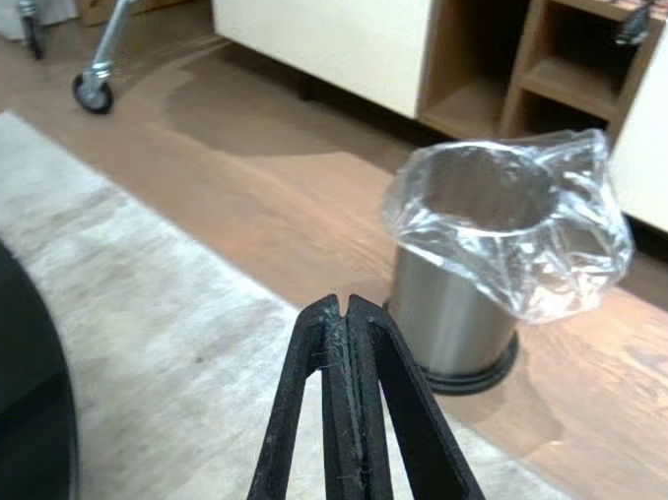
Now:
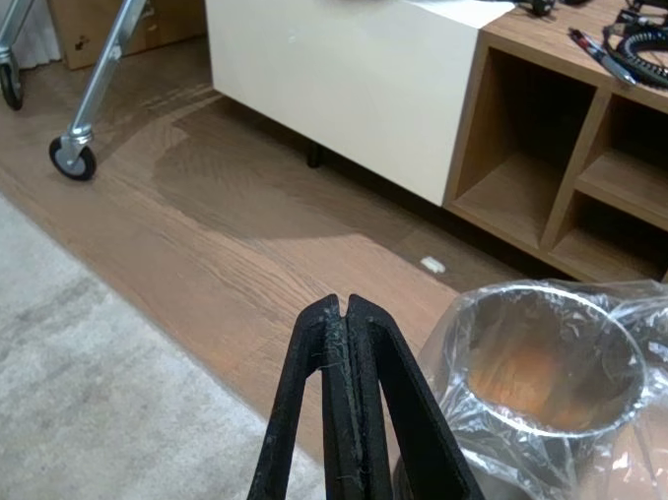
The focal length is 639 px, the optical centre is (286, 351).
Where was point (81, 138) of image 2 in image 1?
[101, 72]
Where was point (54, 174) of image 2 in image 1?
[76, 109]
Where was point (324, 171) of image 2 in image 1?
[314, 104]
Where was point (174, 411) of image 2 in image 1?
[189, 283]
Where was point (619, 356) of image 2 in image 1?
[544, 190]
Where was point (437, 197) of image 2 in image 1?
[410, 109]
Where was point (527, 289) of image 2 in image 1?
[473, 146]
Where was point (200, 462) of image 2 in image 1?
[212, 318]
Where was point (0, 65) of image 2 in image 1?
[24, 18]
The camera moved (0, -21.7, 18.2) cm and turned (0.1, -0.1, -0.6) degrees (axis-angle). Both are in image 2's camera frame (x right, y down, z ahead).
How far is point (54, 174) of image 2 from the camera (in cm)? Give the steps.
In image 1: (76, 109)
Lens distortion: small
With the camera's turn undone = (76, 109) rotated by (-0.1, 0.1, 0.6) degrees = (80, 108)
Disparity in y = 108 - 174 = -66 px
Pixels from centre = 108 - 351 = -243 px
Depth = (focal length · move down - pixels from centre · move ahead) / disparity = (639 · (-21.7) - (-243) · 18.2) / (-66) = (-13866.3 - (-4422.6)) / (-66) = -9443.7 / (-66) = 143.1 cm
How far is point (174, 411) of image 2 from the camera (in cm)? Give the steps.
In image 1: (189, 283)
Lens distortion: small
With the camera's turn undone = (189, 283) rotated by (-0.1, 0.1, 0.6) degrees = (191, 283)
Disparity in y = 283 - 411 = -128 px
Pixels from centre = 283 - 351 = -68 px
Depth = (focal length · move down - pixels from centre · move ahead) / disparity = (639 · (-21.7) - (-68) · 18.2) / (-128) = (-13866.3 - (-1237.6)) / (-128) = -12628.7 / (-128) = 98.7 cm
